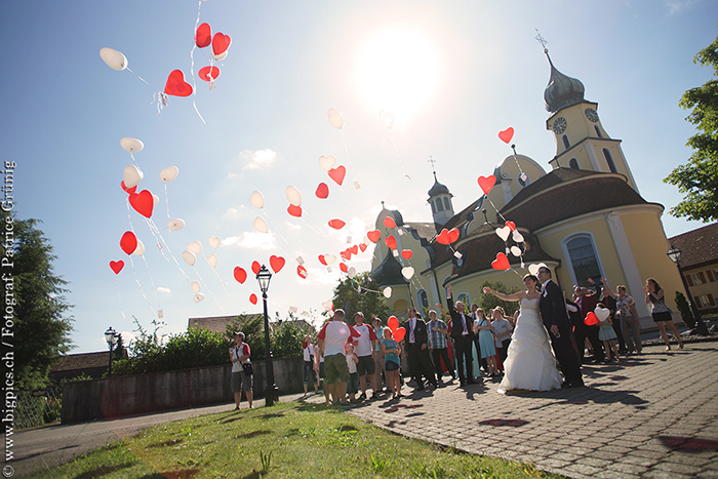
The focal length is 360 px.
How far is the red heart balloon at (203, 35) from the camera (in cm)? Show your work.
Opposite edges: (203, 22), (203, 48)
Actual size ≈ 40.9 cm
Apparent size = 48 − 22 = 26 px
Distance = focal length × actual size / apparent size = 360 × 40.9 / 26 = 566.3 cm
